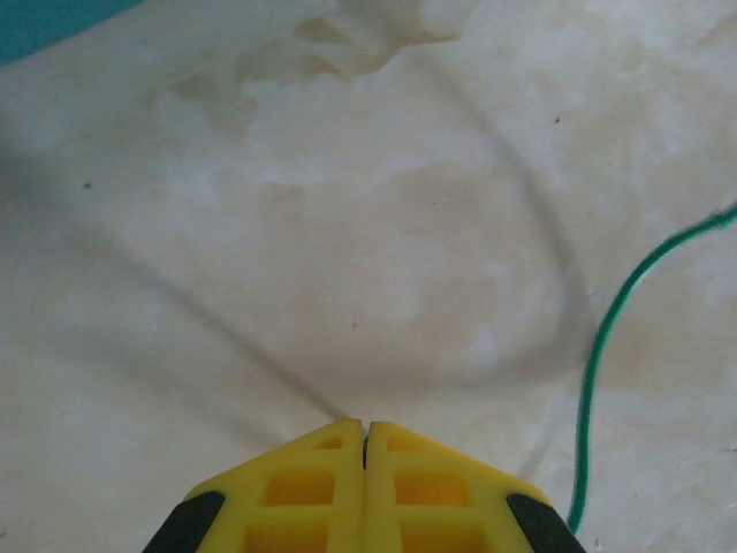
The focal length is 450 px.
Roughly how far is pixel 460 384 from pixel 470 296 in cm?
2.3

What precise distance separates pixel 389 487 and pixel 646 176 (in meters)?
0.122

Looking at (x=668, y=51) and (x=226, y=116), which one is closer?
(x=226, y=116)

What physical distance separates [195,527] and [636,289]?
0.127 m

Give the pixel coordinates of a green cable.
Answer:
(599, 346)

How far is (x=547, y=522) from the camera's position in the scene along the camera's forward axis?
5.8cm

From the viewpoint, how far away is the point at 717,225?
0.135 m

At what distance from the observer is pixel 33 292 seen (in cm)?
10.6

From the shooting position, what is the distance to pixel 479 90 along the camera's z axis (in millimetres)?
129

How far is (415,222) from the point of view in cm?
12.2

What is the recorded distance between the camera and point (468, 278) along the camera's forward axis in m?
0.122

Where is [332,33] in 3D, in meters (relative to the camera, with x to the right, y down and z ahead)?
(-0.008, -0.068, 0.124)

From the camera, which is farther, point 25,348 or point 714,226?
point 714,226

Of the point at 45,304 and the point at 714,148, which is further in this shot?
the point at 714,148

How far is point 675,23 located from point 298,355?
15.4cm

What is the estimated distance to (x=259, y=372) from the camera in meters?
0.112

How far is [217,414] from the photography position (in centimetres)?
10.9

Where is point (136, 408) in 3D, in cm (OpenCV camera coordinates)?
(-5.3, 3.0, 10.7)
